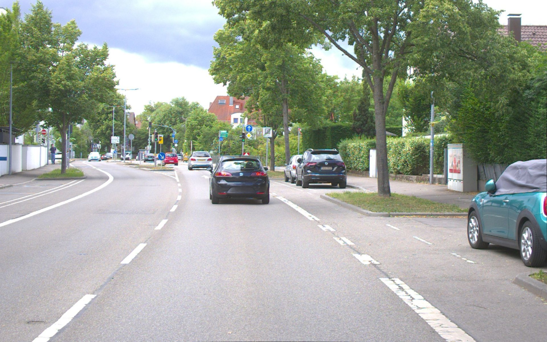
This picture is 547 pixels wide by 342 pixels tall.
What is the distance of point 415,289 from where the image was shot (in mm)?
10925

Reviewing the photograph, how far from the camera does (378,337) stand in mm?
8184

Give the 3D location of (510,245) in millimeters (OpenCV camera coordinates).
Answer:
(3460, 1124, 14113)

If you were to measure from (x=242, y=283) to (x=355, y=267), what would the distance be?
2.13 metres

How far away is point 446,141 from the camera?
3846 centimetres

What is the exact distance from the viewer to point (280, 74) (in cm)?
5127

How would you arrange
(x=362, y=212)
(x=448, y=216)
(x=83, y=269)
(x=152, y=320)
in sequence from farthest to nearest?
(x=362, y=212), (x=448, y=216), (x=83, y=269), (x=152, y=320)

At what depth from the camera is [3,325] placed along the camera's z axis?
8.70 meters

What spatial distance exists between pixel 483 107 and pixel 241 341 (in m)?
24.3

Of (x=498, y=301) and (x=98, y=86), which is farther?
(x=98, y=86)

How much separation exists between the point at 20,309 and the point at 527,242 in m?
7.02

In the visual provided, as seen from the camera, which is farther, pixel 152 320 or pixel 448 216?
pixel 448 216

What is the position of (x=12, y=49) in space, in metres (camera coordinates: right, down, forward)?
(-13.71, -6.20, 51.72)

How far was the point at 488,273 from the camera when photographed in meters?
12.4

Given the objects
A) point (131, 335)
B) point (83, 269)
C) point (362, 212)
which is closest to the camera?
point (131, 335)

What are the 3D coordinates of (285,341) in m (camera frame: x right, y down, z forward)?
(0.11, 1.41, 7.97)

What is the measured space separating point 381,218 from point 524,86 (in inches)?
256

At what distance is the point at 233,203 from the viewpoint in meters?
28.7

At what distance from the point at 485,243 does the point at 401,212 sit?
7833 millimetres

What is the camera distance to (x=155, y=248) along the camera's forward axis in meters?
15.7

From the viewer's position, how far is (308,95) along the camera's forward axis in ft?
178

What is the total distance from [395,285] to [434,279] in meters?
0.79

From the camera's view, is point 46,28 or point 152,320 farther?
point 46,28
